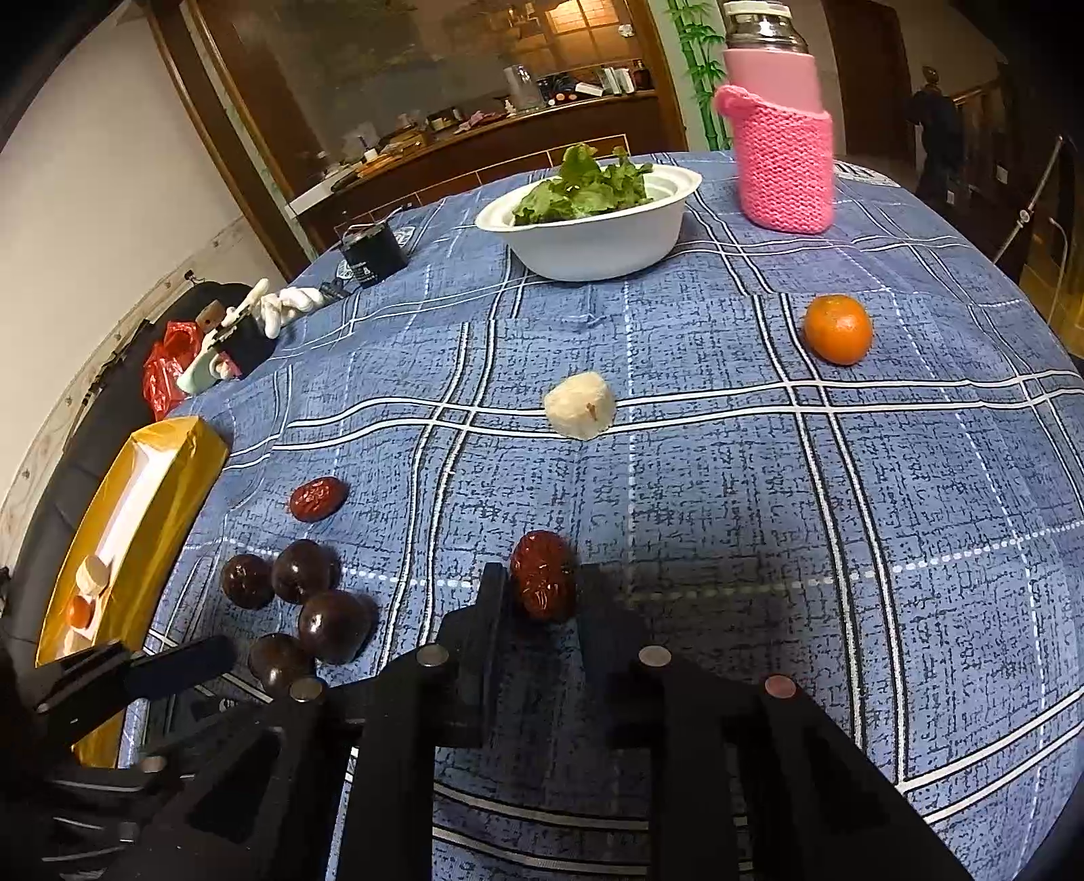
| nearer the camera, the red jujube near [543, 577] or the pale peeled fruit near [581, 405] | red jujube |
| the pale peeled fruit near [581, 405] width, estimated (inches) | 1 |
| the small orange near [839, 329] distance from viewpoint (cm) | 14 |
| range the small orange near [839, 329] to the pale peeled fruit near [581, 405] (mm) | 119 |
